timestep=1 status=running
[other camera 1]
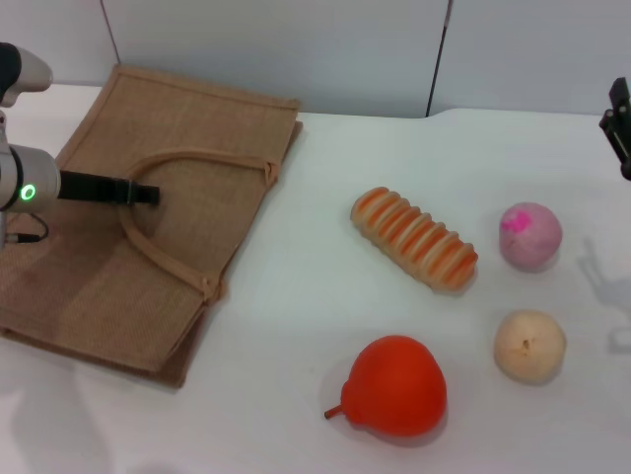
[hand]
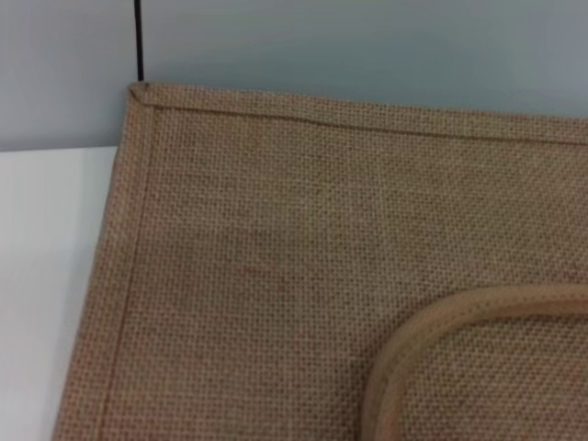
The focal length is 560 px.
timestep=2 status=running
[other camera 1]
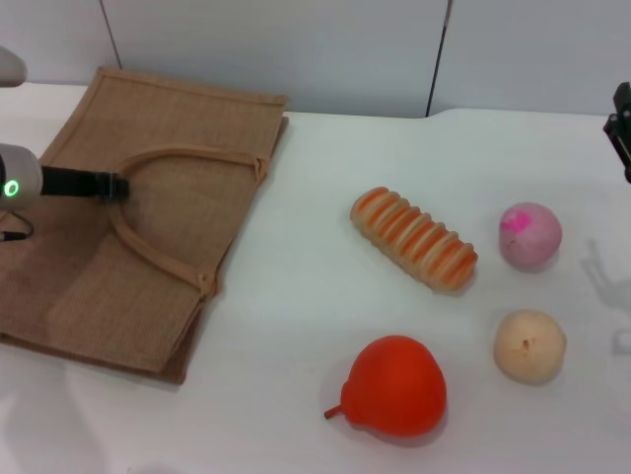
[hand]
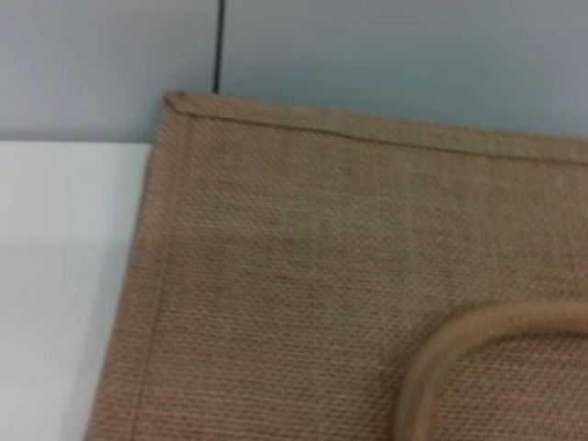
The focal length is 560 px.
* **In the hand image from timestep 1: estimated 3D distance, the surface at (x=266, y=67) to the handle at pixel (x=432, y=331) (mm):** 154
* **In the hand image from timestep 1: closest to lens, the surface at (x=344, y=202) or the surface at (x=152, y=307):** surface at (x=152, y=307)
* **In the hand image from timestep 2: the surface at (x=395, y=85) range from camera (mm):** 306
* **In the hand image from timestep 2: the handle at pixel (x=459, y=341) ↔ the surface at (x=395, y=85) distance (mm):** 141
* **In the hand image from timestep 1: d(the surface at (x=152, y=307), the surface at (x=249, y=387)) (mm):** 51
